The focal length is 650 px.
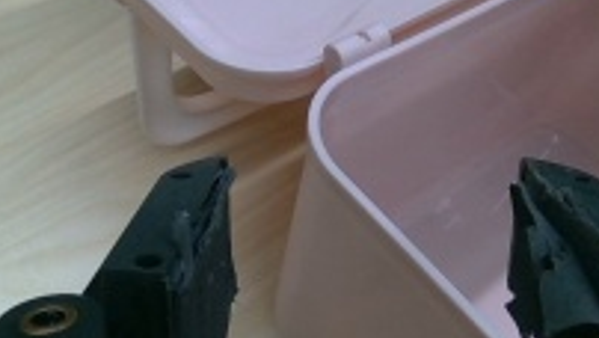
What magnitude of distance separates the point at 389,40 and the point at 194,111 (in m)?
0.124

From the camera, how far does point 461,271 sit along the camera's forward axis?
0.295 metres

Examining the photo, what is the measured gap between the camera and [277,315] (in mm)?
248

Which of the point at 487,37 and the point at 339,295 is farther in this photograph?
the point at 487,37

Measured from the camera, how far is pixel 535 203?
0.336ft

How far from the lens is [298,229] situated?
0.196 meters

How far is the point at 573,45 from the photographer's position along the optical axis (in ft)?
0.956

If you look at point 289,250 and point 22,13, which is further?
point 22,13

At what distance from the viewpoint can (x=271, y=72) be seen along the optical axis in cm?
19.0

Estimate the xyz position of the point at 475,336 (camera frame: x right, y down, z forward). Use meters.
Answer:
(0.040, 0.038, 0.143)

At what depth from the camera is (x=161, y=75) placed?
26.1cm

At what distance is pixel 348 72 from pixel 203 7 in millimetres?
88

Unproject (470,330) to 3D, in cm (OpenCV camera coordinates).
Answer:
(3.9, 3.7, 14.4)

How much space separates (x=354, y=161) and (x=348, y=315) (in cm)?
5.7

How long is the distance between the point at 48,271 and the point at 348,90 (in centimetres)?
15.8

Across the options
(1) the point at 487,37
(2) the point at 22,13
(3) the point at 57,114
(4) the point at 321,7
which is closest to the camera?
(1) the point at 487,37

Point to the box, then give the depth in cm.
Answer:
(404,312), 16.5 cm

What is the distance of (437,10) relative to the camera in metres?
0.215
